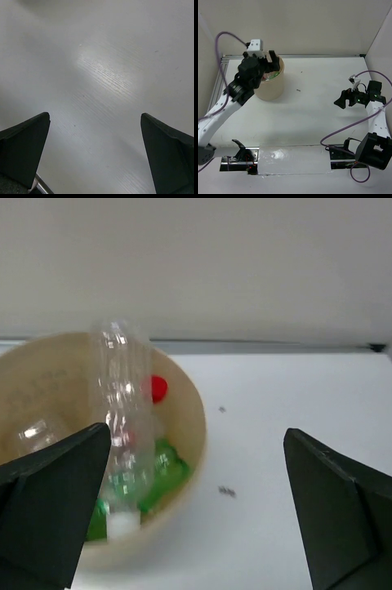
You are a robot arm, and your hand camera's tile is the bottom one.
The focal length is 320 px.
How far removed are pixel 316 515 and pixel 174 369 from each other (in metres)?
0.286

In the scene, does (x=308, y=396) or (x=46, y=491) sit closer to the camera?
(x=46, y=491)

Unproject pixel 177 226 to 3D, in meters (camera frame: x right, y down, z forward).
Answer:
(-0.030, -0.271, 0.520)

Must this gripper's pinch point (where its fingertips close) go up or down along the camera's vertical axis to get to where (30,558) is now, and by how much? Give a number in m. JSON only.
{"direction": "down", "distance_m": 0.027}

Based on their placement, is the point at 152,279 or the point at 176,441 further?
the point at 152,279

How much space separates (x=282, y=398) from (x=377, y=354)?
0.363 meters

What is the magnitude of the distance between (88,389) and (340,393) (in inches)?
22.31

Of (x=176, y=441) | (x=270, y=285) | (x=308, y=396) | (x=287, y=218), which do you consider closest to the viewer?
(x=176, y=441)

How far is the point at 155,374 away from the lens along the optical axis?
386mm

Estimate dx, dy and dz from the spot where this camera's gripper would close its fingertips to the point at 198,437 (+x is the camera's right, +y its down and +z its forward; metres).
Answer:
(0.003, 0.026, 0.184)

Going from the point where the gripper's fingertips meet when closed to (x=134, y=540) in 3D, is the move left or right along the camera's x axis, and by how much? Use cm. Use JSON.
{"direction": "left", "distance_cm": 5.0}

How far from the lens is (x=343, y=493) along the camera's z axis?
0.081 meters

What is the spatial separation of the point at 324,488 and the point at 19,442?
410mm

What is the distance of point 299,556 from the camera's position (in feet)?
1.657

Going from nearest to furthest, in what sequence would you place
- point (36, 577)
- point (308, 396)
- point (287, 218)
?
1. point (36, 577)
2. point (287, 218)
3. point (308, 396)

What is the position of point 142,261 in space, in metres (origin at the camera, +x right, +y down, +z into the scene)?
(-0.093, -0.231, 0.562)

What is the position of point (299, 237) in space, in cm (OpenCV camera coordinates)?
(18.5, -28.1, 56.7)

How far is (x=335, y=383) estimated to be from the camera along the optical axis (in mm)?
751

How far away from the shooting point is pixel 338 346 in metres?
0.837

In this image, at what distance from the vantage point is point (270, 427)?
25.25 inches

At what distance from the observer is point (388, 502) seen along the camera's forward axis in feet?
0.200

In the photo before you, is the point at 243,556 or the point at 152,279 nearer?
the point at 243,556

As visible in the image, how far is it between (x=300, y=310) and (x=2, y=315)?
24.09 inches

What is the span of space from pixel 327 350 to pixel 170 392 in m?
0.577

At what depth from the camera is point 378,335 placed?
2.762 ft

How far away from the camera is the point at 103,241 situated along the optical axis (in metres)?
0.522

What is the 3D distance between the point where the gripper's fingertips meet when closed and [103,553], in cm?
16.8
